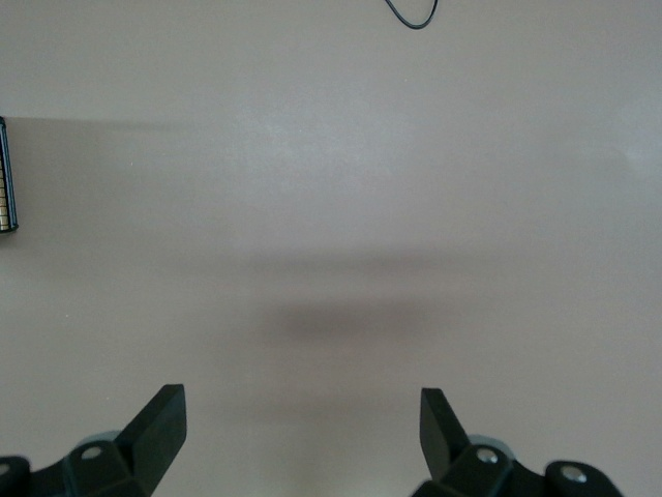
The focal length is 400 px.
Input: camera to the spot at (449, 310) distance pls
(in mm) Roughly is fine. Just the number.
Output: 592
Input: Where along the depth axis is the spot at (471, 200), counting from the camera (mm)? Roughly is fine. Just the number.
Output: 572
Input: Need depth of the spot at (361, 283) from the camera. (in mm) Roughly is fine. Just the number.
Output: 585
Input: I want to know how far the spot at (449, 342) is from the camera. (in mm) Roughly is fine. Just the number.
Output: 598
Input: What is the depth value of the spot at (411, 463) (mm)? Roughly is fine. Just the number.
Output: 622
